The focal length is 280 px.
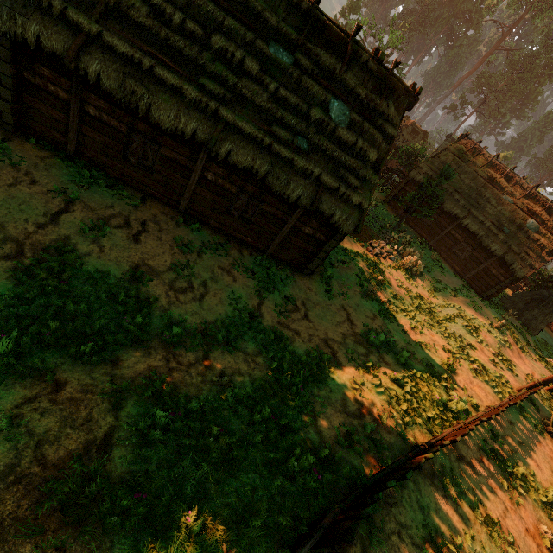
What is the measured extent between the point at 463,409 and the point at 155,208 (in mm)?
12921

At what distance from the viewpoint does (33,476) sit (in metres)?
3.38

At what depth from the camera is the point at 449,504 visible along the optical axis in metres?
6.51

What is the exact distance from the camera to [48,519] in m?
3.09

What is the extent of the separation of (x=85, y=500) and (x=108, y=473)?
0.49 metres

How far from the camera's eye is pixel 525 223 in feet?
71.6

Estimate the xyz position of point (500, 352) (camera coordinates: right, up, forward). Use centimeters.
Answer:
(1218, -411, 1502)

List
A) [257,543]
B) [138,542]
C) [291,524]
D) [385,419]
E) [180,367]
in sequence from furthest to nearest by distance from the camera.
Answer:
[385,419] > [180,367] > [291,524] > [257,543] > [138,542]

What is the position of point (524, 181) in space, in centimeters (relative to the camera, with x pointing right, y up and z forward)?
(2051, 781, 2283)

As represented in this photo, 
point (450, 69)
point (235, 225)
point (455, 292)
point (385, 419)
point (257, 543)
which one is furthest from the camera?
point (450, 69)

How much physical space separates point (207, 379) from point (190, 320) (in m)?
2.09

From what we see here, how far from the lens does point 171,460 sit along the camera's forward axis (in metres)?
4.39

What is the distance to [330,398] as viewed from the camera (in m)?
7.43

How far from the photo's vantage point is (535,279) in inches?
1073

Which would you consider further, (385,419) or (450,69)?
(450,69)

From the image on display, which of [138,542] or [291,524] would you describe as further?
[291,524]

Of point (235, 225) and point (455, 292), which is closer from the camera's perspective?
point (235, 225)

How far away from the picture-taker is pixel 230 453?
501cm

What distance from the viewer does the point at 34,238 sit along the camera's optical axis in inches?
284

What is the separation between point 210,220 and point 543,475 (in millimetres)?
14842

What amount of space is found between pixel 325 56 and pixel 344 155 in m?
3.47

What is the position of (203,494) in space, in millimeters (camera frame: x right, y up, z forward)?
(-1104, -3298, 4180)

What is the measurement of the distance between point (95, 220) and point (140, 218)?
4.64 ft
